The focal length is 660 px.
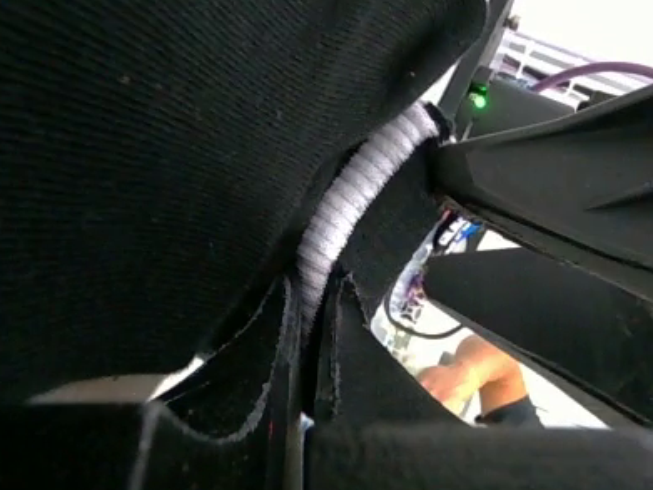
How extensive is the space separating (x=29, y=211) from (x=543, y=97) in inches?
13.16

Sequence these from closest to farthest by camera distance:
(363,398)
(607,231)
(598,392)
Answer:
(363,398) < (607,231) < (598,392)

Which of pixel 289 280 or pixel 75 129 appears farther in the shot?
pixel 289 280

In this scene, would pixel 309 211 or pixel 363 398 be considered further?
pixel 309 211

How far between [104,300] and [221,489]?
56mm

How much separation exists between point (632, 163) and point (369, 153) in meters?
0.057

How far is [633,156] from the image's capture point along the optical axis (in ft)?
0.457

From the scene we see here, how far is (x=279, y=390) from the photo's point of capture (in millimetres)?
84

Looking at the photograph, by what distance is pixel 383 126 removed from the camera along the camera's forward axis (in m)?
0.144

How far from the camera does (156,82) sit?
0.082 m

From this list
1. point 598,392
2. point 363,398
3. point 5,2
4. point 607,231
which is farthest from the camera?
point 598,392

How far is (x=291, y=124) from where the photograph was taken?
11.5 centimetres

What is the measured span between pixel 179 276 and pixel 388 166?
58 mm

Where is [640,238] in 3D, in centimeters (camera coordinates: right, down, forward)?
(6.3, -0.1, 12.9)

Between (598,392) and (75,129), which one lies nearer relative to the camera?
(75,129)

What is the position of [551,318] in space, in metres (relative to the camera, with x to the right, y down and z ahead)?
(0.062, 0.020, 0.178)

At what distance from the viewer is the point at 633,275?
0.126m

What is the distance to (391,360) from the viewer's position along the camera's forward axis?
95mm

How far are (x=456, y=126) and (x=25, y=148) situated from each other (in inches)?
11.91

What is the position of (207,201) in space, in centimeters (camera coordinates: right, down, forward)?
(-1.9, -0.7, 10.5)

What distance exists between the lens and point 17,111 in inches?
2.67

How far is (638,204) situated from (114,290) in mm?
103

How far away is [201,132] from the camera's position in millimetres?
95
